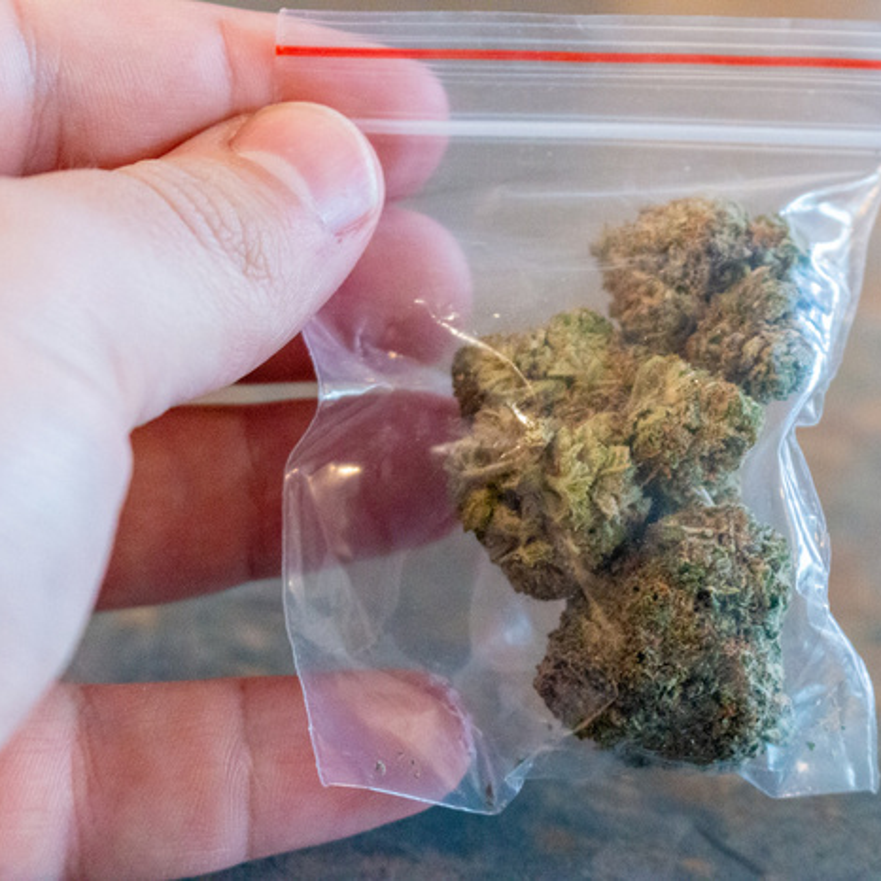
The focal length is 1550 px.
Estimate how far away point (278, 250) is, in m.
0.14
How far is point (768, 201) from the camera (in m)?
0.17
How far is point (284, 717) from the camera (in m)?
0.17
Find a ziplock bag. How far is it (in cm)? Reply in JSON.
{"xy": [583, 403], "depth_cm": 15.1}
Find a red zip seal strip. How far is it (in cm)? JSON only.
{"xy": [571, 57], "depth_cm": 16.4}
